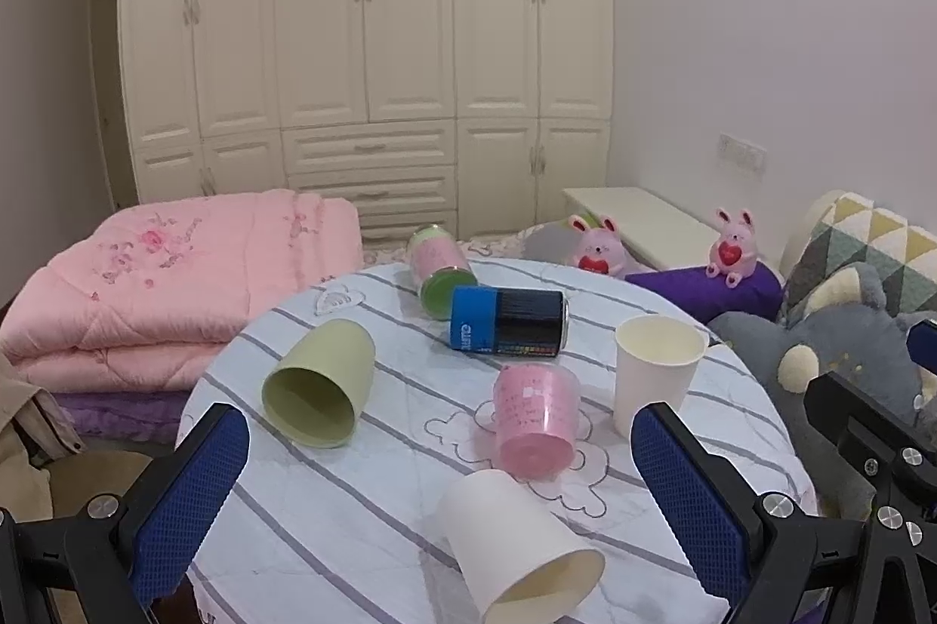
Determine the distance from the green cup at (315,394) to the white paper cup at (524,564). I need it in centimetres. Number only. 24.9
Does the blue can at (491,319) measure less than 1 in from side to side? No
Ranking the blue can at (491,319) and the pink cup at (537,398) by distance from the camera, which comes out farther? blue can
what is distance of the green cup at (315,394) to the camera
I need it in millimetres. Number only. 383
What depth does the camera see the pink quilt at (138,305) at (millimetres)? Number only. 825
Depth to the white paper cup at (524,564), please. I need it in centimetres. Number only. 18.2
